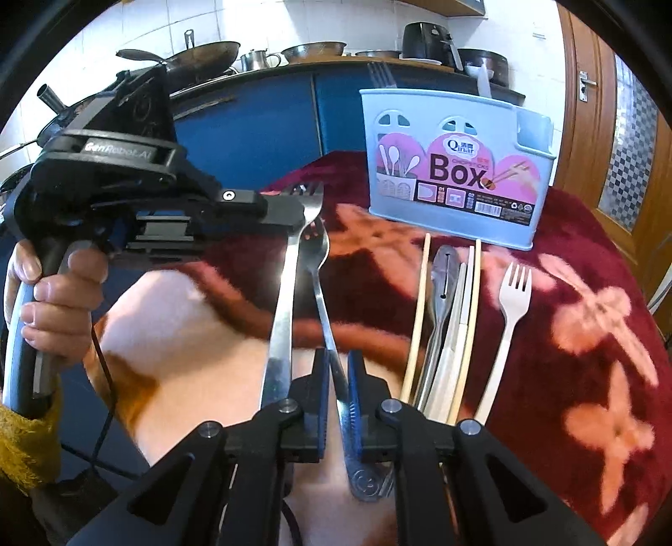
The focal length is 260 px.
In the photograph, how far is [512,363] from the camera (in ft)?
0.402

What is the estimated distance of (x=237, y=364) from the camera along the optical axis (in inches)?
5.69

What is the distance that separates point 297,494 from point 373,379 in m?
0.066

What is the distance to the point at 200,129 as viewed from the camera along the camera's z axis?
17.89 inches

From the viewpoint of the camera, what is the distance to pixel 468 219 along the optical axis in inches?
8.79

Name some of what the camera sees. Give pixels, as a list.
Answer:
- black air fryer [424, 40]
- steel bowl [313, 50]
- wok [201, 55]
- small metal kettle [257, 58]

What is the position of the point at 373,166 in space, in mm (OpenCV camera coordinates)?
(37, -128, 240)

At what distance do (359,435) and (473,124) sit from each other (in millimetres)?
230

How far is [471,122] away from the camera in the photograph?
158 millimetres

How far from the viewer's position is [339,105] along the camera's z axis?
0.581m

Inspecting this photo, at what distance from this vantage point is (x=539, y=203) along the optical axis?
0.177 meters

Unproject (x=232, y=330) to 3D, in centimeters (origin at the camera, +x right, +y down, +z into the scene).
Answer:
(-7.0, 2.6, 16.4)

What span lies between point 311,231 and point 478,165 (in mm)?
163

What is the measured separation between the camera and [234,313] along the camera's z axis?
17.5 cm

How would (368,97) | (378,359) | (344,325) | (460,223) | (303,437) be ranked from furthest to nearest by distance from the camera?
1. (460,223)
2. (368,97)
3. (344,325)
4. (378,359)
5. (303,437)

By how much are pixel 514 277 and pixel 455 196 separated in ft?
0.316

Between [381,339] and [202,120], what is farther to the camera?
[202,120]

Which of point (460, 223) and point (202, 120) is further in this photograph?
point (202, 120)
